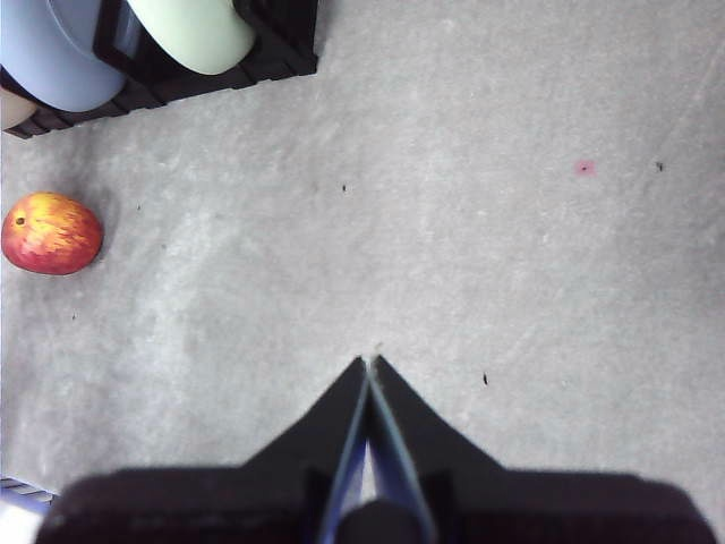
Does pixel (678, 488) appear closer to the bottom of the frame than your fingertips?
yep
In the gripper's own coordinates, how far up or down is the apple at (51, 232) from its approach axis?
down: 5.4 centimeters
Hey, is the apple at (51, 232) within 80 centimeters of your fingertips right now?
yep
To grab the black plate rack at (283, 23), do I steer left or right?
left
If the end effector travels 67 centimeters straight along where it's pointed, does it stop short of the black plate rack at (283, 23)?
nope
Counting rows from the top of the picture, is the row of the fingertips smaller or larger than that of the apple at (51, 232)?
larger
